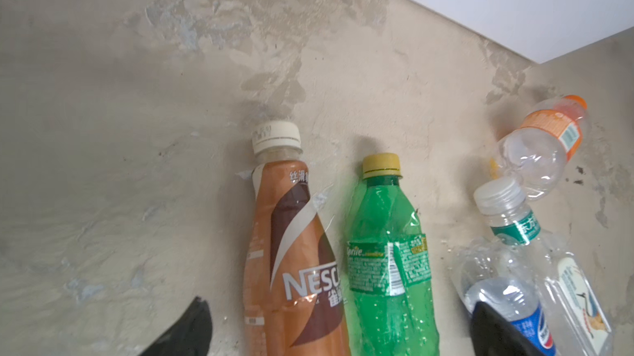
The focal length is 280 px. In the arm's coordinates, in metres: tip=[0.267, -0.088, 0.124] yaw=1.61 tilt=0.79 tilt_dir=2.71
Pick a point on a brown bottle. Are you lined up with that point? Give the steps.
Brown bottle: at (294, 314)
Where the gripper would land if lowered vertically: (293, 284)
Offset right in the image ≈ 0.001 m
Offset up in the image ≈ -0.013 m
Image right, in the arm's axes = (cos(yaw), sin(yaw)) = (cos(1.61), sin(1.61)) = (-0.039, 0.999)
Image up, in the arm's axes = (-sin(yaw), cos(yaw)) = (-0.999, -0.039)
Move = offset right × image right + offset up × image up = 0.001 × (-0.039, 0.999) + (-0.013) × (-0.999, -0.039) = (0.013, 0.002) m
Goal = tip + move = (0.267, -0.088) + (0.013, 0.002) = (0.280, -0.086) m
Length of the move = √(0.013² + 0.002²) = 0.013 m
Lined up (within 0.02 m)? 0.013 < 0.02, so yes
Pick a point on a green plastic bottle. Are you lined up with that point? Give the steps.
Green plastic bottle: at (387, 242)
Where the gripper would land if lowered vertically: (293, 284)
Offset right in the image ≈ 0.066 m
Offset up in the image ≈ 0.016 m
Image right, in the arm's axes = (cos(yaw), sin(yaw)) = (cos(1.61), sin(1.61)) = (-0.039, 0.999)
Image up, in the arm's axes = (-sin(yaw), cos(yaw)) = (-0.999, -0.039)
Move = offset right × image right + offset up × image up = 0.066 × (-0.039, 0.999) + 0.016 × (-0.999, -0.039) = (-0.019, 0.065) m
Goal = tip + move = (0.267, -0.088) + (-0.019, 0.065) = (0.248, -0.023) m
Length of the move = √((-0.019)² + 0.065²) = 0.068 m
Lined up (within 0.02 m)? 0.068 ≥ 0.02, so no
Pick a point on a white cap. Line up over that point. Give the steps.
White cap: at (275, 133)
Where the gripper would land if lowered vertically: (293, 284)
Offset right in the image ≈ -0.008 m
Offset up in the image ≈ 0.082 m
Image right, in the arm's axes = (cos(yaw), sin(yaw)) = (cos(1.61), sin(1.61)) = (-0.039, 0.999)
Image up, in the arm's axes = (-sin(yaw), cos(yaw)) = (-0.999, -0.039)
Move = offset right × image right + offset up × image up = -0.008 × (-0.039, 0.999) + 0.082 × (-0.999, -0.039) = (-0.082, -0.011) m
Goal = tip + move = (0.267, -0.088) + (-0.082, -0.011) = (0.185, -0.099) m
Length of the move = √((-0.082)² + (-0.011)²) = 0.083 m
Lined up to begin with (within 0.02 m)? 0.083 ≥ 0.02, so no
